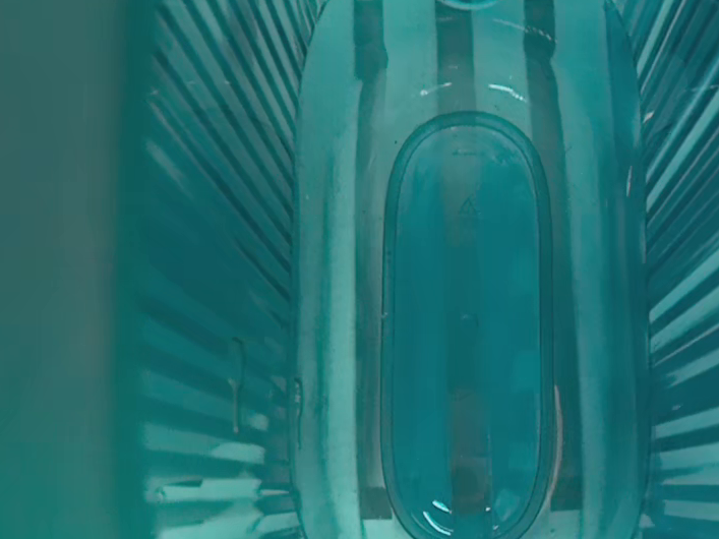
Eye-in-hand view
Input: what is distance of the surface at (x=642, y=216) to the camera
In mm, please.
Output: 158 millimetres
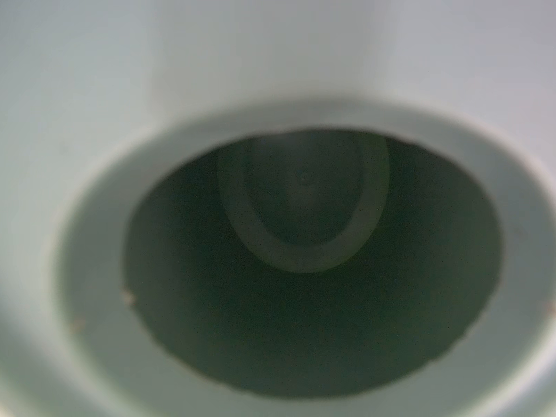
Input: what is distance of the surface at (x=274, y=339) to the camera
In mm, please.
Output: 87 millimetres
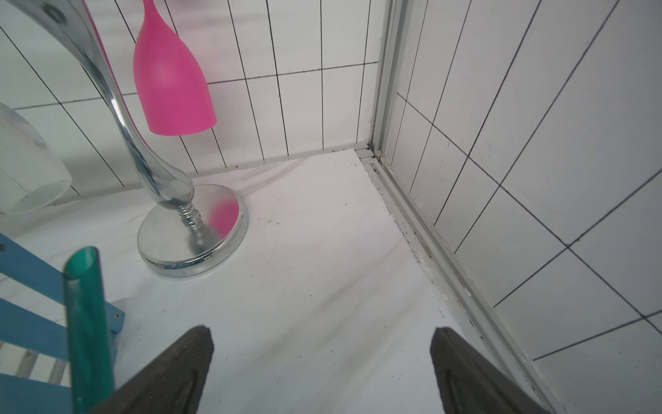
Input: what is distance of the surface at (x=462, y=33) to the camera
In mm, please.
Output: 280 millimetres
